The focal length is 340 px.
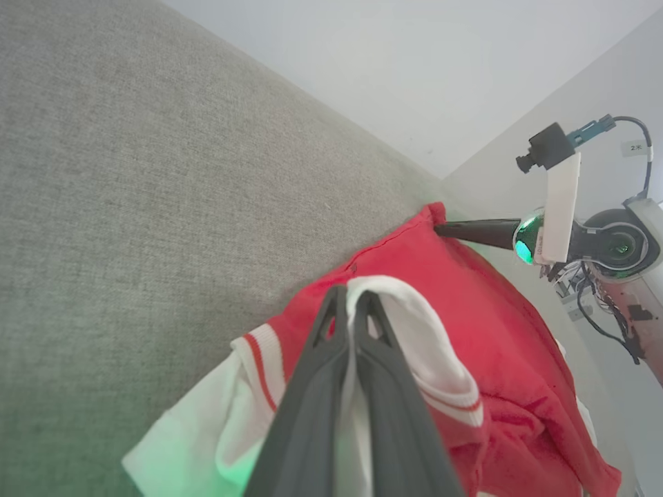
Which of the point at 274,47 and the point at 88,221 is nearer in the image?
the point at 88,221

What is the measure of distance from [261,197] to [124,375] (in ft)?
0.364

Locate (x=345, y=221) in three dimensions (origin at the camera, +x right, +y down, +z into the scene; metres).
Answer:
(0.009, -0.020, 0.233)

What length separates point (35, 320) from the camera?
11.0cm

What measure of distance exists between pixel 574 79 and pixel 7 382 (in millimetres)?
856

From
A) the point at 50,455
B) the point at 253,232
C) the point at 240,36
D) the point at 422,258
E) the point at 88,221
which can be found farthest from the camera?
the point at 240,36

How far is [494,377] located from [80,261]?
0.805ft

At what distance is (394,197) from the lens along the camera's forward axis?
11.92 inches

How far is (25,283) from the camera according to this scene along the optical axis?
0.113m

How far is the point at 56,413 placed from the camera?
0.103 metres

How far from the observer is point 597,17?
0.504 metres

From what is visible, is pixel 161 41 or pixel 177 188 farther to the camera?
pixel 161 41

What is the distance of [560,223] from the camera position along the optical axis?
25.3 centimetres

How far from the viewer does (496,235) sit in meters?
0.292

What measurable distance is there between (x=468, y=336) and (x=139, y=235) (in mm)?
215

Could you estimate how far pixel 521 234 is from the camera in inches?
10.90

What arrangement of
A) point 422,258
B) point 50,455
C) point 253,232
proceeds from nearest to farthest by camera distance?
point 50,455
point 253,232
point 422,258

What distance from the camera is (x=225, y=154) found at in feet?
0.644

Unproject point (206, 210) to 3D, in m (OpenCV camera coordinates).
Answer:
(-0.062, -0.019, 0.169)

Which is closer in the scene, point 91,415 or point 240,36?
point 91,415

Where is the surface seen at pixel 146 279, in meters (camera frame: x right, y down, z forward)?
(-0.072, 0.012, 0.136)

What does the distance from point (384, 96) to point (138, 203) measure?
53.0cm

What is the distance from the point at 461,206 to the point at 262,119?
28.9 cm
